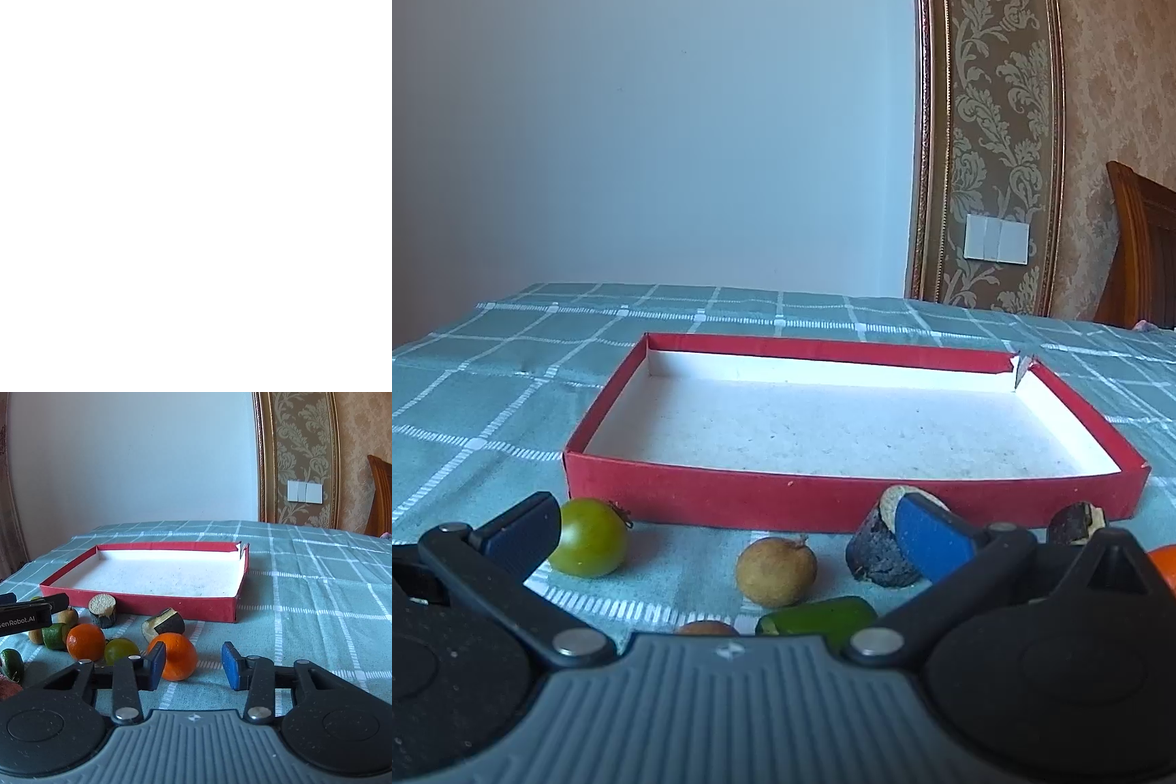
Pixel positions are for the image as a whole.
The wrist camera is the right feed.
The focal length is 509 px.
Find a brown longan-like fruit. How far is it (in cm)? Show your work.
Pixel: (777, 570)
Edge pixels: (734, 573), (817, 573)
Size in pixels = 817 - 734 = 83 px
Actual size ≈ 3.1 cm
Depth = focal length × actual size / size in pixels = 509 × 3.1 / 83 = 19.0 cm
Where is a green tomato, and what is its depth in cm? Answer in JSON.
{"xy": [589, 538], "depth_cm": 18.3}
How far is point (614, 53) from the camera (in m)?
0.763
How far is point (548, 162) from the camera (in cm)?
81.4
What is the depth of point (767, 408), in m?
0.342
